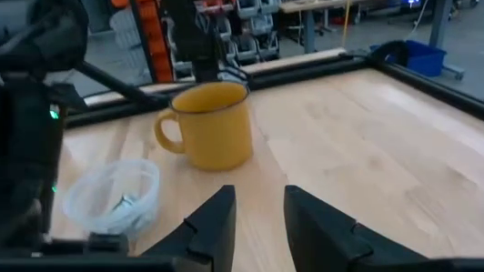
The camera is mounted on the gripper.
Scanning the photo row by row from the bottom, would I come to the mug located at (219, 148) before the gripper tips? no
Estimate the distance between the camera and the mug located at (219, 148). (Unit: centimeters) approximately 38.7 cm
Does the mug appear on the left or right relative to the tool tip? left
